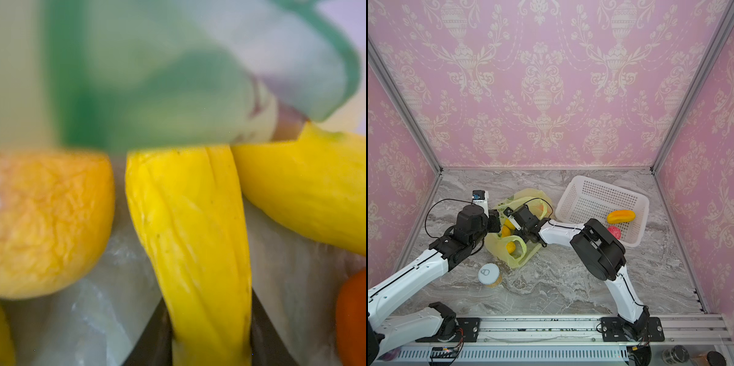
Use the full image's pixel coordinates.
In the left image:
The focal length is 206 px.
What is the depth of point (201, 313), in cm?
6.6
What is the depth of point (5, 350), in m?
0.07
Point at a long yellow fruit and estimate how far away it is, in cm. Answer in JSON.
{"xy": [191, 221], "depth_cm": 6.6}
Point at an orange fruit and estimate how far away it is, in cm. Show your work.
Location: (18, 221)
Endpoints: (14, 151), (14, 298)
Apparent span = 298 - 151 = 147 px
Actual span ≈ 4.0 cm
Depth = focal length * actual span / apparent span = 206 * 4.0 / 147 = 5.6 cm
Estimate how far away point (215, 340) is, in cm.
6.6
